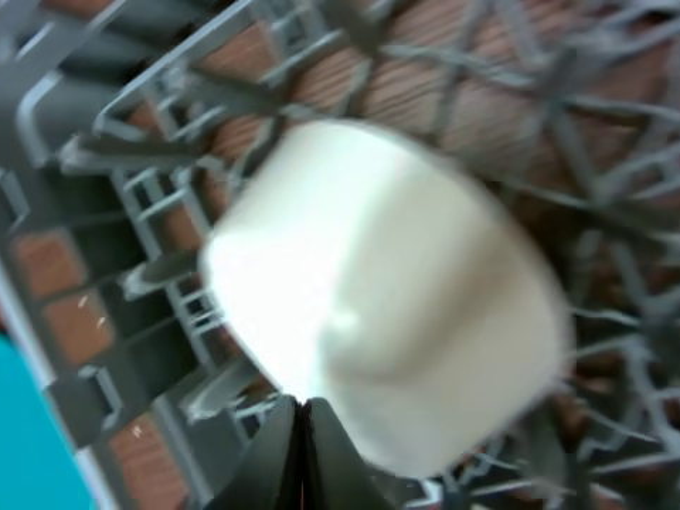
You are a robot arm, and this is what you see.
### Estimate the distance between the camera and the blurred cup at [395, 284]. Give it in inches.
4.4 inches

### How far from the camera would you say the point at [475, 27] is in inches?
7.7 inches

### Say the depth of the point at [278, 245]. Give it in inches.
4.9 inches

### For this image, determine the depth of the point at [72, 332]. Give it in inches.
11.7 inches

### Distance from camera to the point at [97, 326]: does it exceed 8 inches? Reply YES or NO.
YES

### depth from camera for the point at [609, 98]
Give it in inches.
7.5 inches

